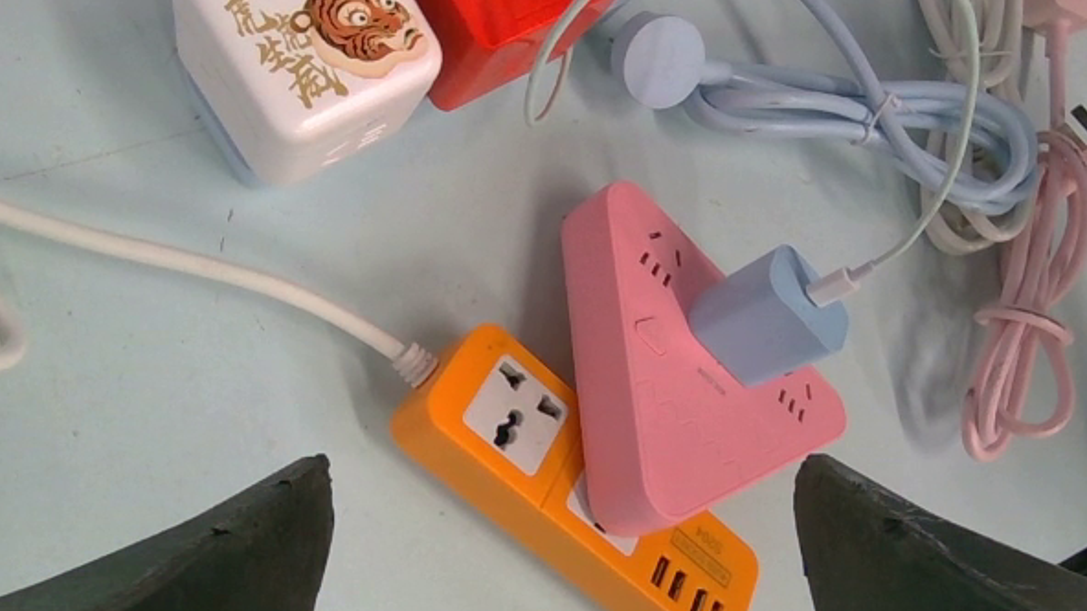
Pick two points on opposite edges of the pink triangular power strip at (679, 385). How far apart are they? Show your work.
Physical size ≈ 12.5 cm
Edge pixels: (582, 204), (736, 490)
Size in pixels = √((736 − 582)² + (490 − 204)²) = 325 px
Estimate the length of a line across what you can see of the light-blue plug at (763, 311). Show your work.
Physical size ≈ 4.2 cm
Edge pixels: (740, 270), (796, 368)
Size in pixels = √((796 − 740)² + (368 − 270)²) = 113 px
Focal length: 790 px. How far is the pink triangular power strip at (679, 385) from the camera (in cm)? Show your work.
Distance = focal length × physical size / size in pixels = 790 × 12.5 / 325 = 30.4 cm
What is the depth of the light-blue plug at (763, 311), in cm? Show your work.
Distance = focal length × physical size / size in pixels = 790 × 4.2 / 113 = 29.4 cm
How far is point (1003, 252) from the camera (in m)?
0.407
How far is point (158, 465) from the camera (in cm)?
27.2
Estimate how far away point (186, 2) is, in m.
0.205
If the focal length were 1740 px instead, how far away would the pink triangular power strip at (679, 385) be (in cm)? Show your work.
Distance = focal length × physical size / size in pixels = 1740 × 12.5 / 325 = 66.9 cm
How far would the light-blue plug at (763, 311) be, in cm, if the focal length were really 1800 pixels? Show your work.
Distance = focal length × physical size / size in pixels = 1800 × 4.2 / 113 = 66.9 cm
